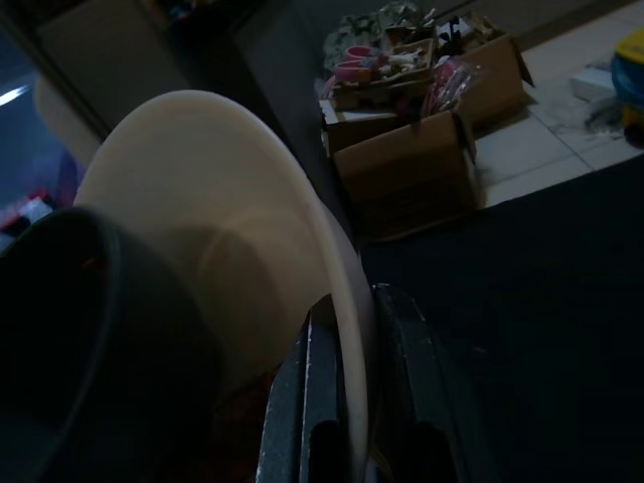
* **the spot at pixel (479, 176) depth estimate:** 1294 millimetres
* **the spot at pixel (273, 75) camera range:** 1016 millimetres
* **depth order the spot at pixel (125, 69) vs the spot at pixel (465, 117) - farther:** the spot at pixel (465, 117)
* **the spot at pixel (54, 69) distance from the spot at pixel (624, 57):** 1302 millimetres
